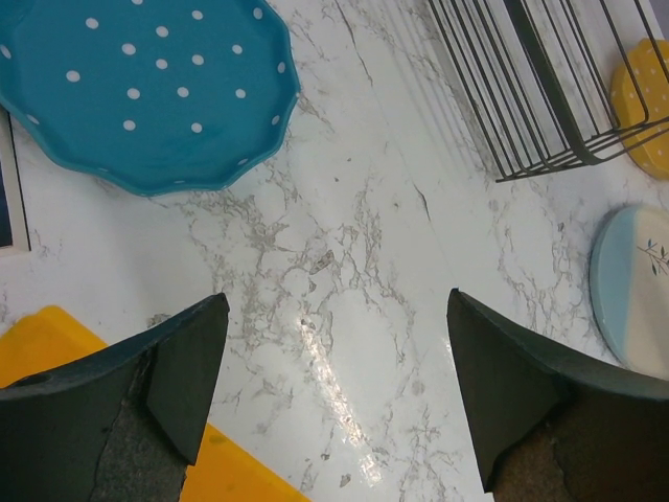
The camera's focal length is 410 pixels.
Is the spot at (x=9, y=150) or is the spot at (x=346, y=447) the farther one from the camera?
the spot at (x=346, y=447)
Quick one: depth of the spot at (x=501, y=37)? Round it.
45 centimeters, roughly.
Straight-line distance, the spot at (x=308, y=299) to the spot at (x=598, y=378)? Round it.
My estimate is 26 centimeters.
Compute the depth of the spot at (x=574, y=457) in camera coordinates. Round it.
7 centimeters or so.
